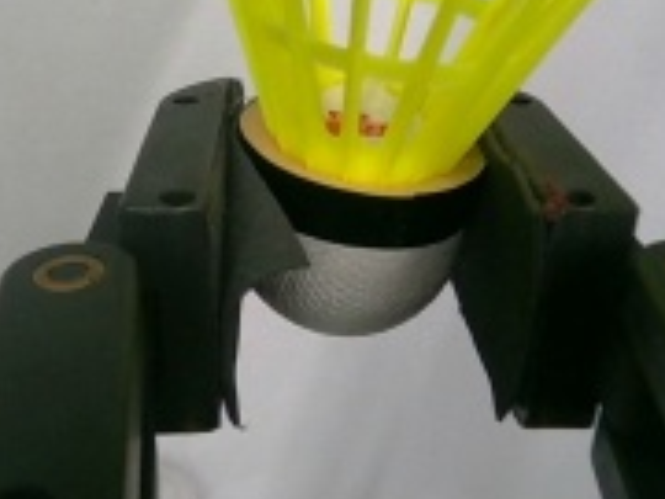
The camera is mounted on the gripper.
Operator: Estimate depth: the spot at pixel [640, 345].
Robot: 0.078 m
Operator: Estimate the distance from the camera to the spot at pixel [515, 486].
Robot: 0.212 m
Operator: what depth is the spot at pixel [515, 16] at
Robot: 0.076 m
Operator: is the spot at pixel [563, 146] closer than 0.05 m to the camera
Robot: no
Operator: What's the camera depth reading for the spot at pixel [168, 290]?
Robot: 0.082 m
